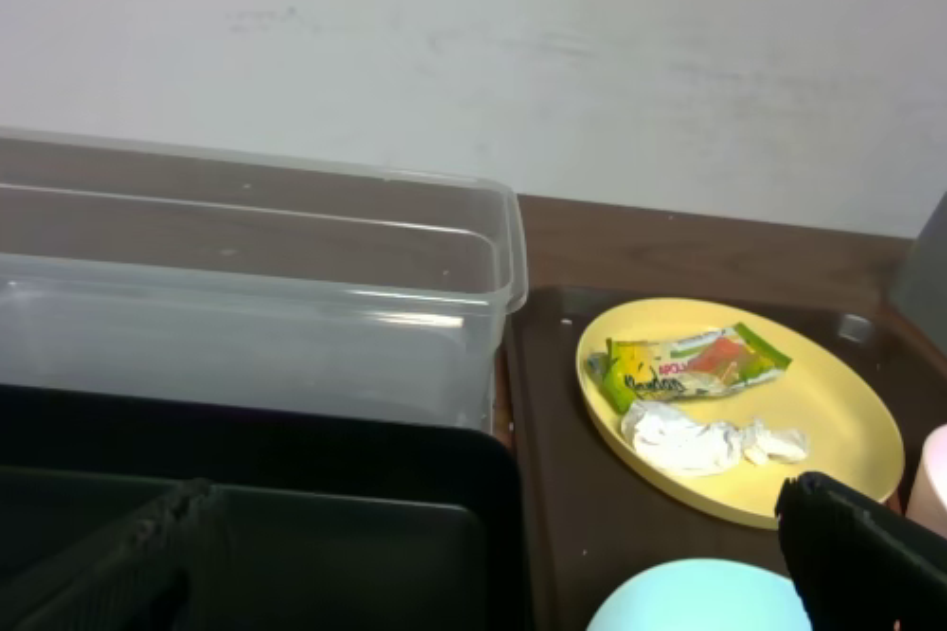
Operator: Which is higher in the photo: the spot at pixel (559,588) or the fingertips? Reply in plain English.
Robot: In the photo, the fingertips appear higher than the spot at pixel (559,588).
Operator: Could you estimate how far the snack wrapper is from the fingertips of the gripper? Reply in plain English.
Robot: The gap between the jaw tips and the snack wrapper is about 32 centimetres.
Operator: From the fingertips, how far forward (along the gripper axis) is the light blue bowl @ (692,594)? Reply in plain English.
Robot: The remaining forward travel before the fingers are even with the light blue bowl is 8 centimetres.
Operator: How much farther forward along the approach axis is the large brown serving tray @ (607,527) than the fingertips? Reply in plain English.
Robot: Moving straight along its axis, the tool tip reaches the level of the large brown serving tray @ (607,527) after 14 centimetres.
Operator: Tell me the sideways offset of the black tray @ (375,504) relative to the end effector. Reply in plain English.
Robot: To line the gripper up with the black tray @ (375,504), it needs to move 6 centimetres to the left.
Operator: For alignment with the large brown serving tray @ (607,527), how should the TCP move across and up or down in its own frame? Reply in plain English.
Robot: To center the large brown serving tray @ (607,527) on the tool axis, the gripper moves 5 centimetres to the right and 15 centimetres down.
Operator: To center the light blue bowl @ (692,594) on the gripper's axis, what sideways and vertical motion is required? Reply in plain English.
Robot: To line the gripper up with the light blue bowl @ (692,594) in its own frame, it should move 7 centimetres to the right and 13 centimetres down.
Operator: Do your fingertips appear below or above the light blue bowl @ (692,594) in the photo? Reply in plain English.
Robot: The fingertips appear above the light blue bowl @ (692,594) in the photo.
